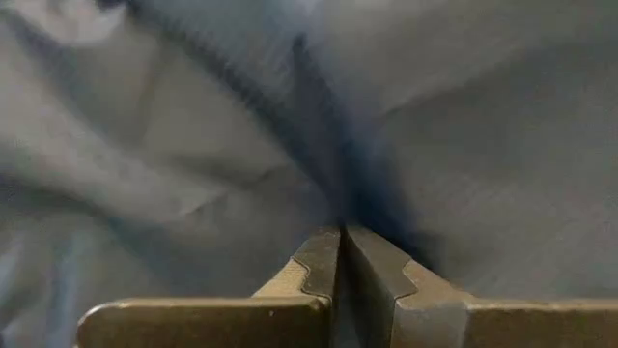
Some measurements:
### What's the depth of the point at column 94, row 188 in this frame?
Maybe 9.0 centimeters.

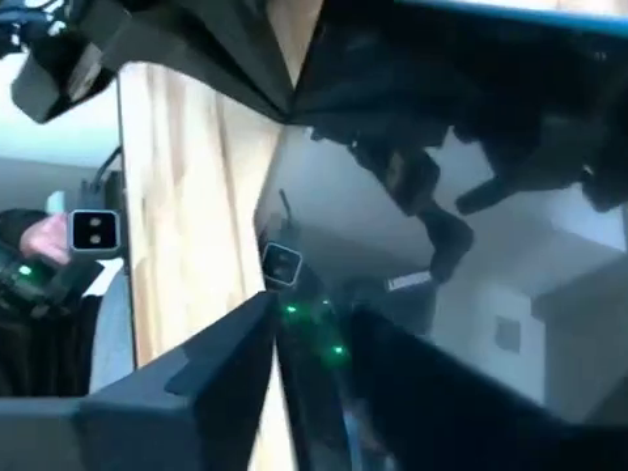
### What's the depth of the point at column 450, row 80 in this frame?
Maybe 11.6 centimeters.

